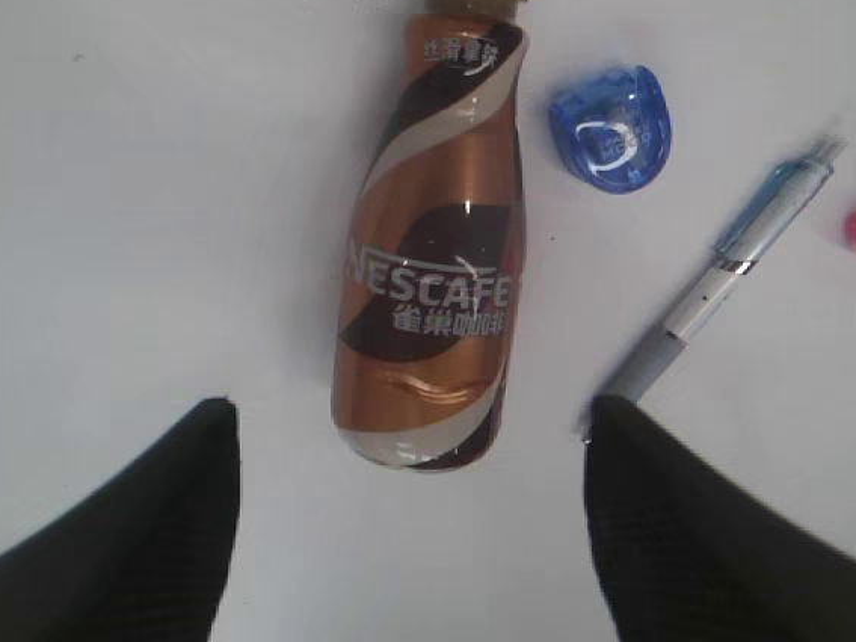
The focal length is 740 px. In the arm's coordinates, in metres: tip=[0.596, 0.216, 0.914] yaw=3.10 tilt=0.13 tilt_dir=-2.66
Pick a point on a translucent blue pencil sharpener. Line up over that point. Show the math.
Translucent blue pencil sharpener: pixel (609, 120)
Spot straight below the gripper: (370, 258)
Offset right in the image ≈ 0.081 m
Offset up in the image ≈ 0.036 m
Image right, in the arm's axes = (cos(yaw), sin(yaw)) = (cos(3.10), sin(3.10)) = (-0.999, 0.042)
Image up, in the arm's axes = (-sin(yaw), cos(yaw)) = (-0.042, -0.999)
Move = offset right · image right + offset up · image up = 0.081 · (-0.999, 0.042) + 0.036 · (-0.042, -0.999) = (-0.082, -0.033) m
Goal = tip + move = (0.596, 0.216) + (-0.082, -0.033) = (0.514, 0.183) m
Distance to move = √((-0.082)² + (-0.033)²) = 0.088 m
Already lined up (within 0.02 m)? 0.088 ≥ 0.02, so no
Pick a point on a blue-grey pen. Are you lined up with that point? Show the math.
Blue-grey pen: pixel (797, 180)
Spot straight below the gripper: (370, 258)
Offset right in the image ≈ 0.159 m
Offset up in the image ≈ 0.013 m
Image right, in the arm's axes = (cos(yaw), sin(yaw)) = (cos(3.10), sin(3.10)) = (-0.999, 0.042)
Image up, in the arm's axes = (-sin(yaw), cos(yaw)) = (-0.042, -0.999)
Move = offset right · image right + offset up · image up = 0.159 · (-0.999, 0.042) + 0.013 · (-0.042, -0.999) = (-0.159, -0.006) m
Goal = tip + move = (0.596, 0.216) + (-0.159, -0.006) = (0.437, 0.210) m
Distance to move = √((-0.159)² + (-0.006)²) = 0.159 m
Lined up (within 0.02 m)? 0.159 ≥ 0.02, so no
